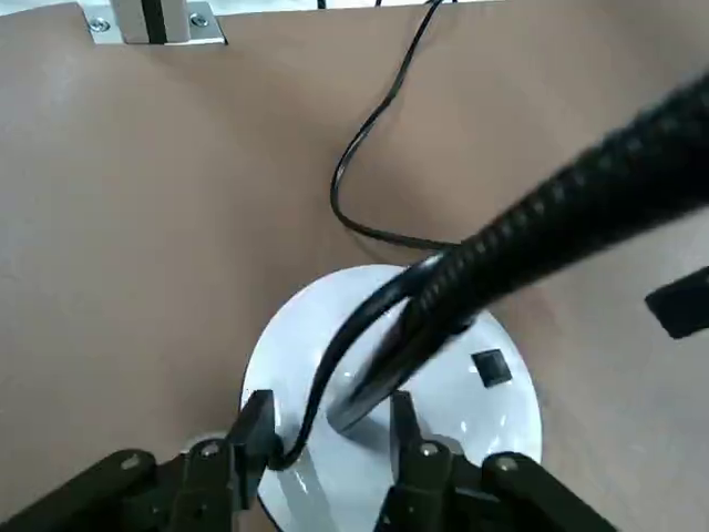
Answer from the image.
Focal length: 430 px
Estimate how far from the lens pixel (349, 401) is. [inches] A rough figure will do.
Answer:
5 in.
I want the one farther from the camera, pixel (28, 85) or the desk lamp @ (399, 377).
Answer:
Pixel (28, 85).
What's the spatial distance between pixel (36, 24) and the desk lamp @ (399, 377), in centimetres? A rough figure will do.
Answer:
31 cm.
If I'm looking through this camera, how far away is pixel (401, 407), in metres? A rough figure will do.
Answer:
0.13 m.
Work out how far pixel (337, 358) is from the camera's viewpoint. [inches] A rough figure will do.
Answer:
5 in.
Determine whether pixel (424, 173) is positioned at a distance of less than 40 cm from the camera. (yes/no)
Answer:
Yes.
